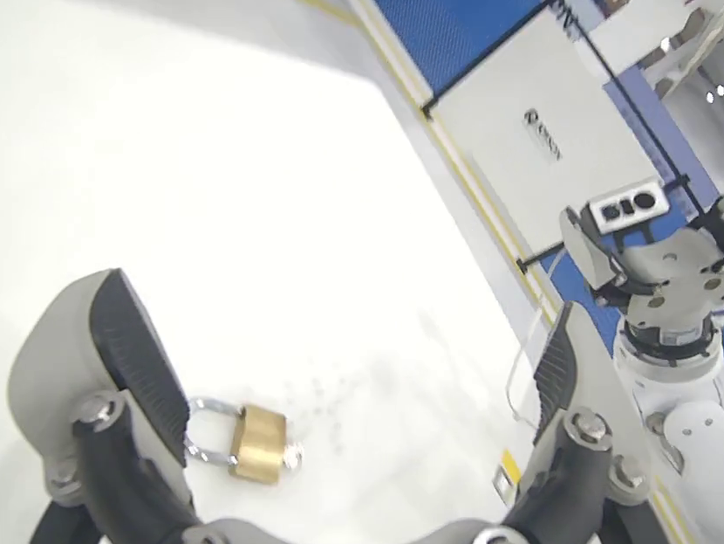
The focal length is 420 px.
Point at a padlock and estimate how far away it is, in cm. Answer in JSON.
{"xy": [263, 451], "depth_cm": 26.0}
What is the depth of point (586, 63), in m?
2.569
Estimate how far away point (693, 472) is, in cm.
34.4
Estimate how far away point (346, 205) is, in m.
0.496
